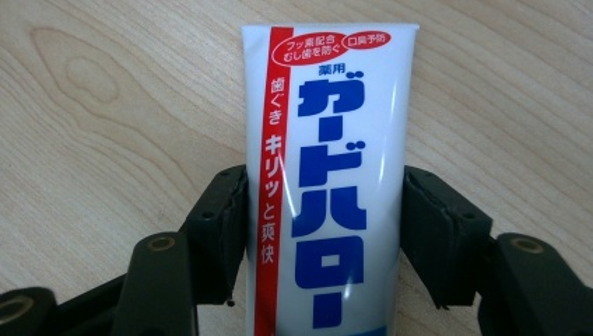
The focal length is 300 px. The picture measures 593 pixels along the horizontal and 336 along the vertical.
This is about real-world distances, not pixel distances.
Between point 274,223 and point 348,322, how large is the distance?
0.033m

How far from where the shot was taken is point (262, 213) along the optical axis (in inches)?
2.99

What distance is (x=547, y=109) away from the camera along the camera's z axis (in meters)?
0.108

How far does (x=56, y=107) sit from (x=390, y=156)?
0.408 ft

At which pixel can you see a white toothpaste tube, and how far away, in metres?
(329,119), 0.089 metres

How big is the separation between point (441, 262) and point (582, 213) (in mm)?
75

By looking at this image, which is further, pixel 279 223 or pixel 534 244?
pixel 279 223

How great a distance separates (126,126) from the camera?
0.375 feet

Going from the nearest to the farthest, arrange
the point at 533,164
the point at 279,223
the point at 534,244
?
the point at 534,244 < the point at 279,223 < the point at 533,164

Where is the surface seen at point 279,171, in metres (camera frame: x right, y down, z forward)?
(-0.005, 0.001, 0.086)

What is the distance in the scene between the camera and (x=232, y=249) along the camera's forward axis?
7.5 cm

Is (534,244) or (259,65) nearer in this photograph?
(534,244)

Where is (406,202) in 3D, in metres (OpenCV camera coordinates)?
(0.030, 0.009, 0.082)

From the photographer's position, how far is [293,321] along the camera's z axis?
0.268ft

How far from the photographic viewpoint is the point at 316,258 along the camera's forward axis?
83 millimetres

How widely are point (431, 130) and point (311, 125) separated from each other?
0.049 m

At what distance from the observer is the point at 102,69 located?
11.6 centimetres

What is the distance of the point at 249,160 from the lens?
8.2 centimetres
